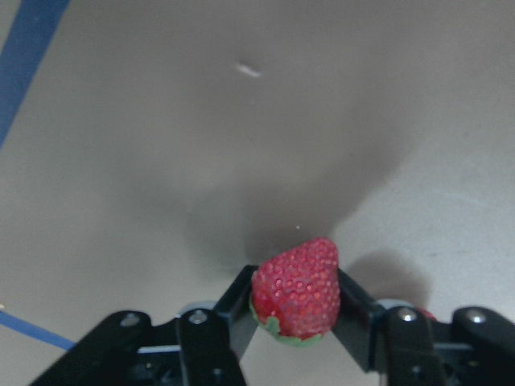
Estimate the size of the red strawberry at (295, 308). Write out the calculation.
True size ≈ 3.3 cm
Endpoints: (295, 248), (295, 344)
Apparent size = 344 − 248 = 96 px
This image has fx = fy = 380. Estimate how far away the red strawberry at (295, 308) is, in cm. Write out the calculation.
Depth = focal length × true size ÷ apparent size = 380 × 3.3 ÷ 96 = 13.1 cm
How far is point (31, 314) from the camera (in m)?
0.17
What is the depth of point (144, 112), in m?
0.11
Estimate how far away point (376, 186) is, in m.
0.12
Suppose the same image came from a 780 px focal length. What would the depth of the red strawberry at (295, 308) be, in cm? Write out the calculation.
Depth = focal length × true size ÷ apparent size = 780 × 3.3 ÷ 96 = 26.8 cm
